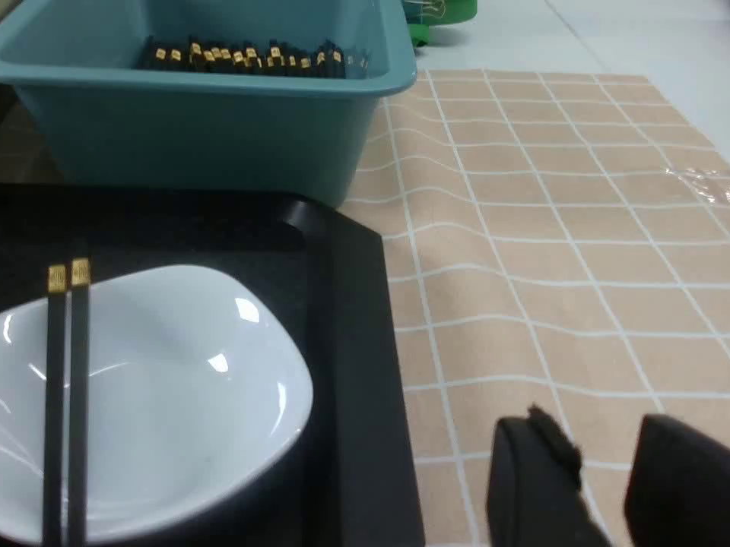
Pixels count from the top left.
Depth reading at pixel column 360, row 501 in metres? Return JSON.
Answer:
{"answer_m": 0.233}
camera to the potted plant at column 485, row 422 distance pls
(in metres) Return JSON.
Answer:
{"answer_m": null}
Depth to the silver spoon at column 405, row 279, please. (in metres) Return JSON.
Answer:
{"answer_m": null}
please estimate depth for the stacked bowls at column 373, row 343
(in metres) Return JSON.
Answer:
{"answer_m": null}
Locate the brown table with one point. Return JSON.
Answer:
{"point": [592, 227]}
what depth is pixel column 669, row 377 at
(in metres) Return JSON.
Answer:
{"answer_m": 0.332}
